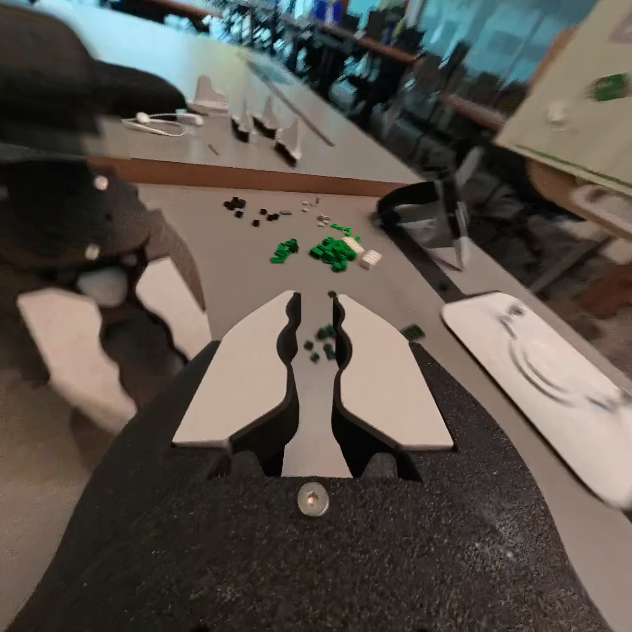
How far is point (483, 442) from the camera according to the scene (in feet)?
0.207

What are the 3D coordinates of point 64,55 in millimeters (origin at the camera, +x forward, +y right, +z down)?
(83, -79, -82)

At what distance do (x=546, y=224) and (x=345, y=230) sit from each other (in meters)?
3.699

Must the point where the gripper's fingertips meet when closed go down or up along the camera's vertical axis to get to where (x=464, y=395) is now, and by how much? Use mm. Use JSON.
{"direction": "down", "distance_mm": 32}

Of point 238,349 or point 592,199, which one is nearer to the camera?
point 238,349

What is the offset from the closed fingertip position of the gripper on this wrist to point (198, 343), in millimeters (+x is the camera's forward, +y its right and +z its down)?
(24, -74, 27)

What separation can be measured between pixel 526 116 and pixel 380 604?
37.3cm

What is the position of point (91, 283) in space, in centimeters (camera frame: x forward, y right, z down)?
(16.0, -13.5, -1.9)

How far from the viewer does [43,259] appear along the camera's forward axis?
0.131 m

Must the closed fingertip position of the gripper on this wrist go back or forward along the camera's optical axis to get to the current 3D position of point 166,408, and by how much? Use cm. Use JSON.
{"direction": "back", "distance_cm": 7.3}

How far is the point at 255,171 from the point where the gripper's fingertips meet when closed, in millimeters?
348

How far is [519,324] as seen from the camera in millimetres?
352

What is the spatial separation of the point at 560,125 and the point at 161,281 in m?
0.351

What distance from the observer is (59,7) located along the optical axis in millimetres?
797

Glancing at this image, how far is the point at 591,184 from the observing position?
0.220m

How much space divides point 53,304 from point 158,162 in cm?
30.1

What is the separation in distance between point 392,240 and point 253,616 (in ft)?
1.456

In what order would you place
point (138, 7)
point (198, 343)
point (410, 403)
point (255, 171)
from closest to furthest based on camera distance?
point (410, 403) → point (198, 343) → point (255, 171) → point (138, 7)

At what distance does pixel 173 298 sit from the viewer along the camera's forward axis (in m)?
0.165

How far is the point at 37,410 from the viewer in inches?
6.70

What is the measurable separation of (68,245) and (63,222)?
0.041 feet

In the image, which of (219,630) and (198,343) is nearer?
(219,630)

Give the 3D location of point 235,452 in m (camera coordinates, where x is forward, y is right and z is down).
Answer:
(0.062, -0.019, 0.032)

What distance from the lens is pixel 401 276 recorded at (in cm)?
36.8

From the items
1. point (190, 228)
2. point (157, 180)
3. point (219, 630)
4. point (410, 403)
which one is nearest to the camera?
point (219, 630)

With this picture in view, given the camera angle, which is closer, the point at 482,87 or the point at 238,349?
the point at 238,349

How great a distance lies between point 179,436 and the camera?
0.209ft
